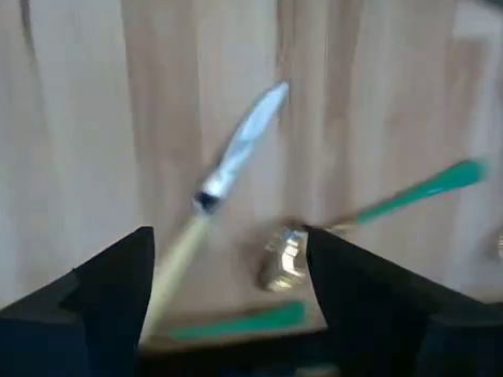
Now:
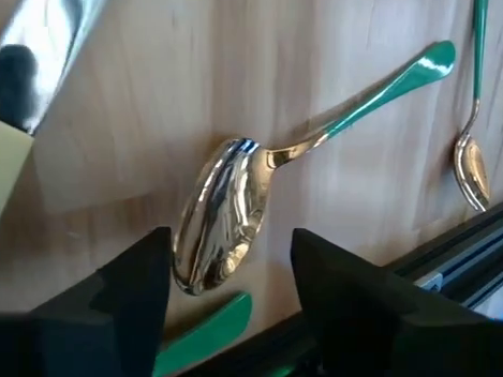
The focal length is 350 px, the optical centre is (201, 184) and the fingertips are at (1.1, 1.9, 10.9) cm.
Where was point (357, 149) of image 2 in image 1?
[393, 233]
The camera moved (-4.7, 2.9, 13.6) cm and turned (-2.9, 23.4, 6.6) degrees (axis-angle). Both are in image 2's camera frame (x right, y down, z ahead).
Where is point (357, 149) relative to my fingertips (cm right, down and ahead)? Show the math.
Same point in image 1: (393, 233)
Lens distortion: small
Corrected for the turn = (393, 233) rotated by (2.9, -23.4, -6.6) degrees = (236, 198)
Disparity in x = 236 - 357 = -121 px
Pixels from centre = 236 - 201 = 35 px
Depth = (focal length · move right - pixels from centre · move ahead) / disparity = (350 · (-4.7) - 35 · 13.6) / (-121) = (-1645 - 476) / (-121) = -2121 / (-121) = 17.5 cm
Right of the camera = (x - centre x) · depth / focal length = (357 - 201) · 17.5 / 350 = 7.8 cm
Down from the camera = (y - centre y) · depth / focal length = (149 - 184) · 17.5 / 350 = -1.8 cm
Offset = (right, down, depth) - fingertips = (7.8, -1.8, 17.5) - (1.1, 1.9, 10.9) = (6.7, -3.7, 6.6) cm
Between the fingers? no
